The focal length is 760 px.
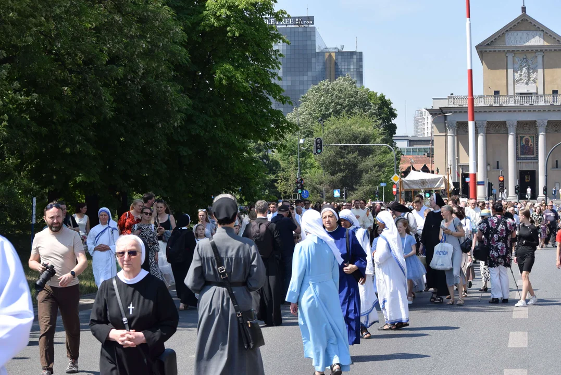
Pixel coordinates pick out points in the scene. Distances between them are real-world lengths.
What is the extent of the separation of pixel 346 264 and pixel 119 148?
15216mm

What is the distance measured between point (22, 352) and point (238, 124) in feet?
64.7

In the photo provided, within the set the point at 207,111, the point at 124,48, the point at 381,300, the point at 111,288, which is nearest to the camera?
the point at 111,288

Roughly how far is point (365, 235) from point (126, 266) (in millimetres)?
5500

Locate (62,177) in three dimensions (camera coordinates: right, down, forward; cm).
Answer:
(-606, -27, 2098)

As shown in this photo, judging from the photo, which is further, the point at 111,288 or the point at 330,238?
the point at 330,238

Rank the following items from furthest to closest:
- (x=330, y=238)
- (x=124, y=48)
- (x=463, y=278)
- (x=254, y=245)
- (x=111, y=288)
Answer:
(x=124, y=48) > (x=463, y=278) > (x=330, y=238) > (x=254, y=245) > (x=111, y=288)

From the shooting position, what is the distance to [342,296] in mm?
8531

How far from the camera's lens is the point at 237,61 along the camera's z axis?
27.7m

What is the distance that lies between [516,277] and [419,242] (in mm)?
2842

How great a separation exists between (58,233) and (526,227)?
28.2 feet

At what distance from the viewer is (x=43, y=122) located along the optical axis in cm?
2030

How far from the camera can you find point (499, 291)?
13375mm

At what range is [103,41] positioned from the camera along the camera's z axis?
2022 cm

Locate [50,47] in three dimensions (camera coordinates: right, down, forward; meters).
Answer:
(-5.66, -3.45, 18.59)

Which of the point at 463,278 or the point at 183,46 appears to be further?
the point at 183,46

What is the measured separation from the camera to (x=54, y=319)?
25.1 feet

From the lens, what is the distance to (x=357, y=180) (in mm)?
71938

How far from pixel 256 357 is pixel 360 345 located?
4282 mm

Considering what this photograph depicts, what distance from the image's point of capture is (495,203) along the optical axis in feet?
43.0

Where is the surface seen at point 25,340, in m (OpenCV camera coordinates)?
(-0.81, 0.49, 2.41)

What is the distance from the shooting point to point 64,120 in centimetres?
2030

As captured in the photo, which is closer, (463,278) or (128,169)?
(463,278)
